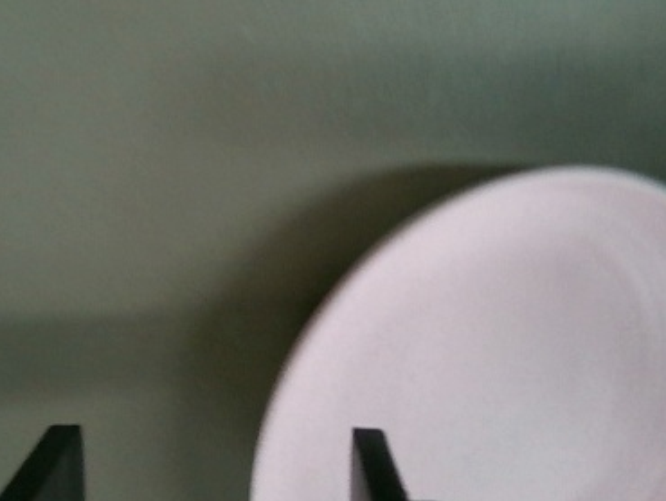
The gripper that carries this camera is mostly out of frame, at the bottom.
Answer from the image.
(1) For the next grasp on the pale pink plate at (522, 381), shift left or shift right?
Solution: Right
(2) From the fingertips, how far forward (along the gripper axis) is the pale pink plate at (522, 381)? Report lengths in inches. Round it. Spell it out.
Solution: Three inches
